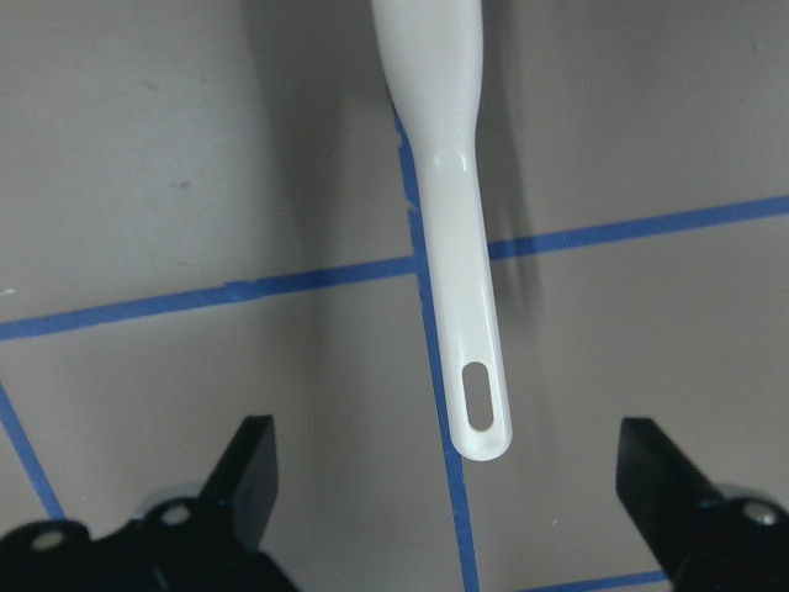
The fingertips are 6 in off the table.
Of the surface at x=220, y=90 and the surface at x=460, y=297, the surface at x=460, y=297 is higher.
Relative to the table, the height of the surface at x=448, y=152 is 2 in.
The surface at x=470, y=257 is 3 in above the table.
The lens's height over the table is 11 in.
